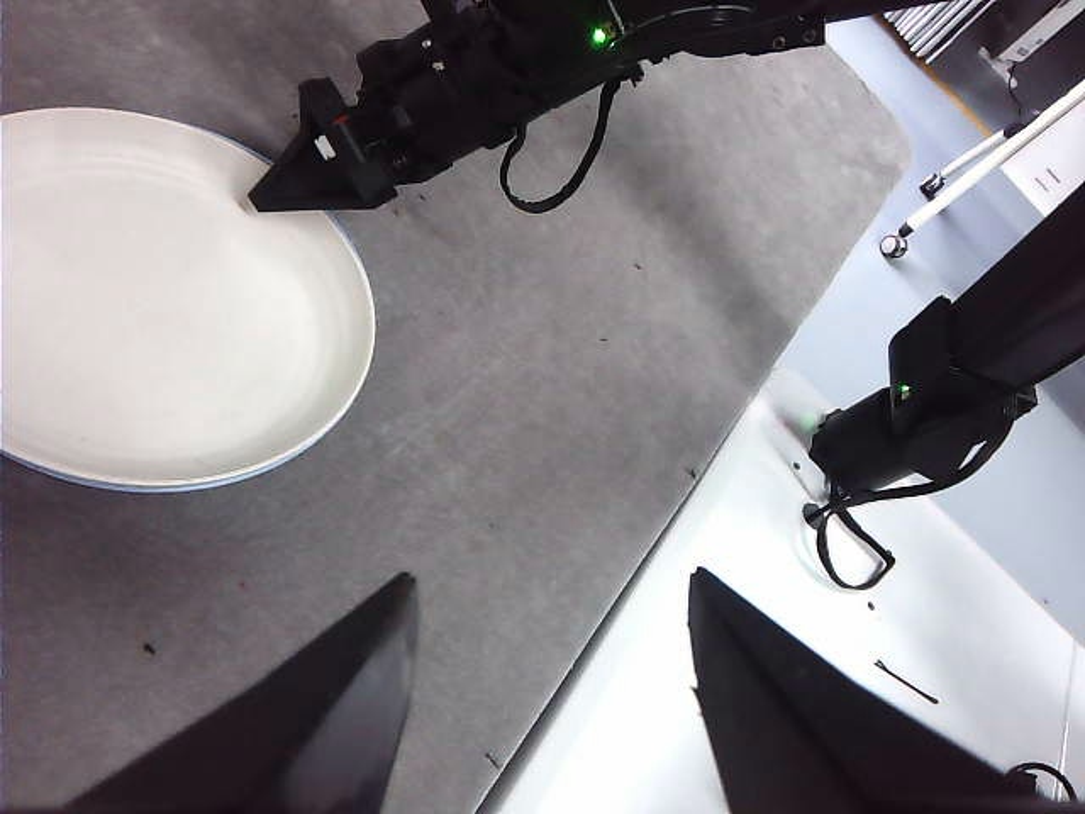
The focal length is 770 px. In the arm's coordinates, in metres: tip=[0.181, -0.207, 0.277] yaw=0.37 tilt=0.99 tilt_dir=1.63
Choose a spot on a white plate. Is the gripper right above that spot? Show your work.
White plate: pixel (190, 331)
Spot straight below the gripper: (298, 784)
Gap right in the image ≈ -0.085 m
Gap up in the image ≈ 0.183 m
Image right, in the arm's axes = (cos(yaw), sin(yaw)) = (cos(0.37), sin(0.37)) = (0.932, 0.362)
Image up, in the arm's axes = (-sin(yaw), cos(yaw)) = (-0.362, 0.932)
Move = gap right × image right + gap up × image up = -0.085 × (0.932, 0.362) + 0.183 × (-0.362, 0.932) = (-0.145, 0.140) m
Goal = tip + move = (0.181, -0.207) + (-0.145, 0.140) = (0.036, -0.067) m
Length of the move = √((-0.145)² + 0.140²) = 0.202 m
Lined up (within 0.02 m)? 0.202 ≥ 0.02, so no
